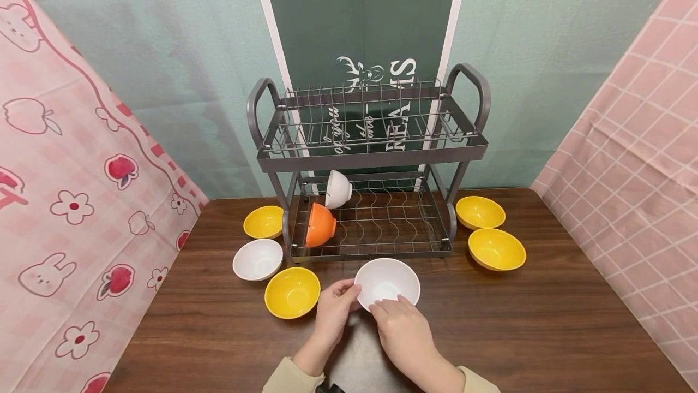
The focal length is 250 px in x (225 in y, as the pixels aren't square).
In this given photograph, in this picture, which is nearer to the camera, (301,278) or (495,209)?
(301,278)

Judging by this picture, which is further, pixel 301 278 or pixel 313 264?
pixel 313 264

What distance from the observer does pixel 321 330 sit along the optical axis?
1.259 ft

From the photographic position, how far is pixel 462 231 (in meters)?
0.64

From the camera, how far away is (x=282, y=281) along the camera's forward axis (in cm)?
51.1

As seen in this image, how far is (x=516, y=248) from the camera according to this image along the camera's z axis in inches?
21.11

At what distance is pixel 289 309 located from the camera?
0.50 m

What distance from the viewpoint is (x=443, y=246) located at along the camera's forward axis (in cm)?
58.7

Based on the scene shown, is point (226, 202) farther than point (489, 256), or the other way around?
point (226, 202)

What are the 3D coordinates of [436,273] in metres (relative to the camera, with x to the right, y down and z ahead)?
(0.210, 0.193, 0.569)

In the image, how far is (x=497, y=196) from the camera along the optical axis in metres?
0.74

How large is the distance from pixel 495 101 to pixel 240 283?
0.74 metres

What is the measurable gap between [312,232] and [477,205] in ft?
1.37

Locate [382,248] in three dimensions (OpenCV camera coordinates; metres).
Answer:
(0.098, 0.144, 0.638)

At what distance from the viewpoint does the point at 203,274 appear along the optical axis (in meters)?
0.60

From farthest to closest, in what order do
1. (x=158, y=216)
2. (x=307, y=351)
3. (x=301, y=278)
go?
1. (x=158, y=216)
2. (x=301, y=278)
3. (x=307, y=351)

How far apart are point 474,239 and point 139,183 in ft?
2.48

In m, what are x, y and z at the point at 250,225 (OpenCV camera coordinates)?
(-0.239, 0.082, 0.648)

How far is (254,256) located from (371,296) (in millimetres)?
281

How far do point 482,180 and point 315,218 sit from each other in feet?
1.69

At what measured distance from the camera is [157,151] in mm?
609

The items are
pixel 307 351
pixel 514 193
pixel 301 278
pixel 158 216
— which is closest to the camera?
pixel 307 351

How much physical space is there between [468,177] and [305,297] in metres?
0.56
